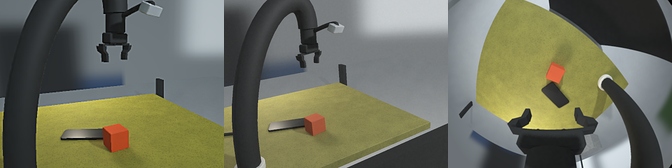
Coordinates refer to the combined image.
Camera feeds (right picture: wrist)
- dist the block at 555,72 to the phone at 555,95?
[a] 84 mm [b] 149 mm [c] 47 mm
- [b] 149 mm
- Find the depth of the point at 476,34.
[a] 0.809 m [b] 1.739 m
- [a] 0.809 m
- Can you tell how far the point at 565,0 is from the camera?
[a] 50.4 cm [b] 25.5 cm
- [a] 50.4 cm
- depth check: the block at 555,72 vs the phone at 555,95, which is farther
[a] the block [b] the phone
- [b] the phone
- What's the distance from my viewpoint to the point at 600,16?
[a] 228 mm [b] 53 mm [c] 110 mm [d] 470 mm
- [d] 470 mm
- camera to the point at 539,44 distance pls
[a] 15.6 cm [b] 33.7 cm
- [b] 33.7 cm
